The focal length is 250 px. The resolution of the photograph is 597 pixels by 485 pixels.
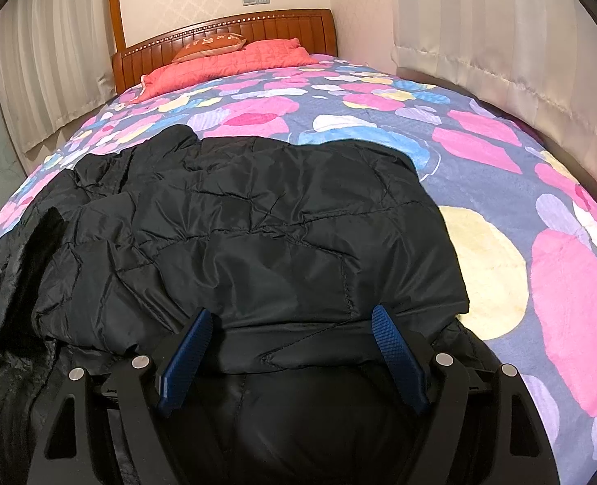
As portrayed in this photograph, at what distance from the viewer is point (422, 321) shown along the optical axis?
102mm

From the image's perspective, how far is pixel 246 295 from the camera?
0.112 m

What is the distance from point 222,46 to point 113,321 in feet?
4.176

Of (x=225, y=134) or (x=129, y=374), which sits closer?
(x=129, y=374)

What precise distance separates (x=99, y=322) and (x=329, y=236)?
0.445 feet

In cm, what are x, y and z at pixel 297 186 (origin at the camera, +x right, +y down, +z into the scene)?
(-0.1, -3.6, 16.1)

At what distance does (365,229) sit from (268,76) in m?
0.806

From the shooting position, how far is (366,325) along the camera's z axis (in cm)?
10.7

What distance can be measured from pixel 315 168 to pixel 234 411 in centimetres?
15.2

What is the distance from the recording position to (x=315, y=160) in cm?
17.2

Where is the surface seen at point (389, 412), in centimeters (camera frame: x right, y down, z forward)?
(3.8, 7.0, 8.2)

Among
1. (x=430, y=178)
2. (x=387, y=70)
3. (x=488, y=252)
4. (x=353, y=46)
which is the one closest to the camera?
(x=488, y=252)

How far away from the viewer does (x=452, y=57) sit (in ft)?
1.359

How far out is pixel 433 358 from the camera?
0.067 metres

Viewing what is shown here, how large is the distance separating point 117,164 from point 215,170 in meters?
0.164

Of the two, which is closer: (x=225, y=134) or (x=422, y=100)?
(x=225, y=134)

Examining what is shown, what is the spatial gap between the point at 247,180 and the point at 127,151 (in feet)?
0.720

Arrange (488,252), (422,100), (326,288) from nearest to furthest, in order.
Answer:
(326,288) → (488,252) → (422,100)

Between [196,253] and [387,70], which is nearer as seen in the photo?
[196,253]

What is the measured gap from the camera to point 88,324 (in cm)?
9.9

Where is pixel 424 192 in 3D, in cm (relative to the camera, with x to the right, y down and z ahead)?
(7.9, -3.2, 14.3)

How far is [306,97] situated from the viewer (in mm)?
417

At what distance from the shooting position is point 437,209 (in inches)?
5.17
